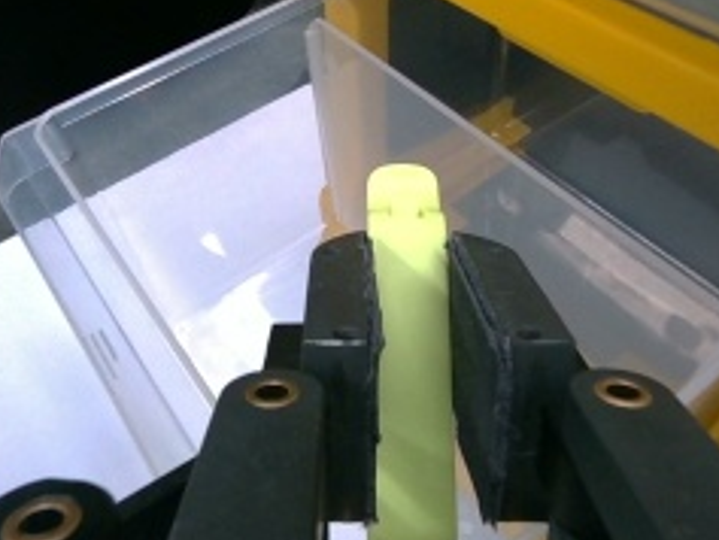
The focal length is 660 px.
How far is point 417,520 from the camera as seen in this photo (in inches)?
3.48

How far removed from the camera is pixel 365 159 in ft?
0.557

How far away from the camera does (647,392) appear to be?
69 mm

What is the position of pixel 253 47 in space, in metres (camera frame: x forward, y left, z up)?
(0.152, 0.025, 0.052)

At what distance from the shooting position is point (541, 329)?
7.7cm

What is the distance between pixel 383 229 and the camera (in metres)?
0.104

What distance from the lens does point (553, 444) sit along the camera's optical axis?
7.6cm

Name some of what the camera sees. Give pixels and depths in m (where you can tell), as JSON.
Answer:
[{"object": "open drawer", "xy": [198, 235]}, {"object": "pale green strip", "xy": [408, 371], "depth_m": 0.094}]

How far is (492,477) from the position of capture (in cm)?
7.9

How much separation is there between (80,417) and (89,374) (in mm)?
22

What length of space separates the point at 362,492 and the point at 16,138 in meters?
0.099

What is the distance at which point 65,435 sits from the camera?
30.5cm

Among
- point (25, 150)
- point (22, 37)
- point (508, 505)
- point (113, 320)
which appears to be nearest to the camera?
point (508, 505)

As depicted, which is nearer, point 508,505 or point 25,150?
point 508,505

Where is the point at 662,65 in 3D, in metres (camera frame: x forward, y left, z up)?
(0.108, -0.050, 0.034)

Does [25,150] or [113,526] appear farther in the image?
[25,150]

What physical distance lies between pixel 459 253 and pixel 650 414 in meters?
0.039

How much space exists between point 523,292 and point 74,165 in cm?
10.2
